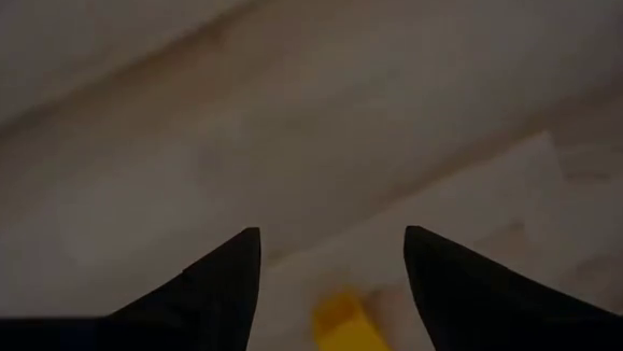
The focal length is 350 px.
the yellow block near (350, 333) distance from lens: 19.5 cm
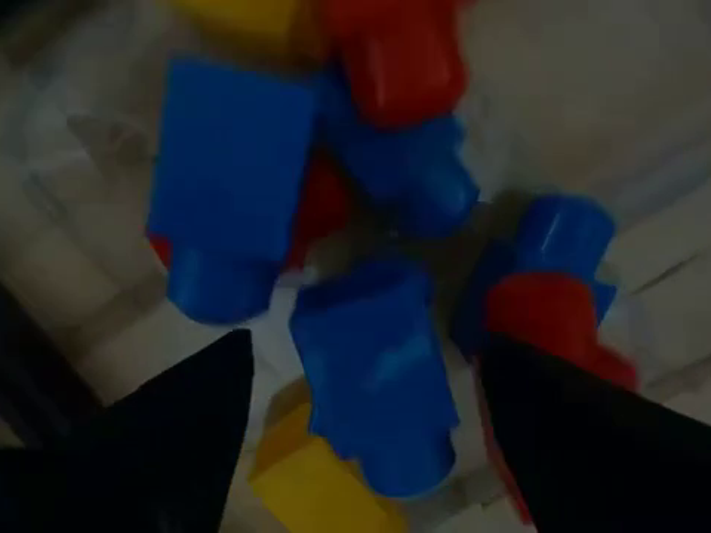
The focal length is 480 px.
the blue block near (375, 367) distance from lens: 11.3 cm
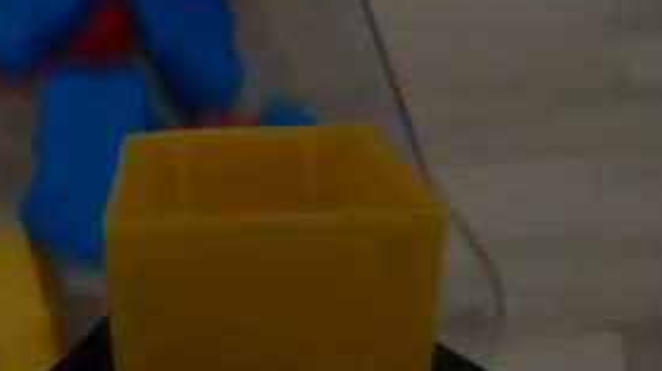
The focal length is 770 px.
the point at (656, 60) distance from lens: 34.6 cm
